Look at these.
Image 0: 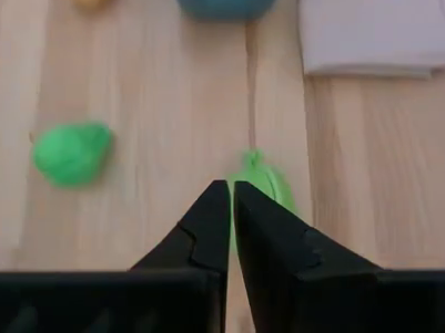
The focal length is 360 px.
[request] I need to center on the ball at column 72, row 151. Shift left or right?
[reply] Left, I think.
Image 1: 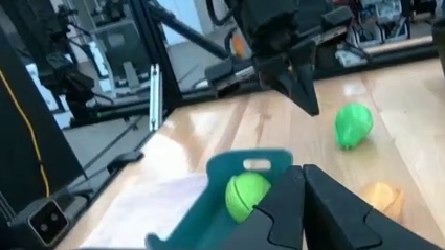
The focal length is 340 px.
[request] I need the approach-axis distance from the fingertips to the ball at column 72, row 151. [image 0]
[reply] 5.7 in from the fingertips.
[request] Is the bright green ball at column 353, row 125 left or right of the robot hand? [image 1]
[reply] right
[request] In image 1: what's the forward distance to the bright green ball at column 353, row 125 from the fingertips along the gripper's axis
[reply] The bright green ball at column 353, row 125 is 12.3 in ahead.
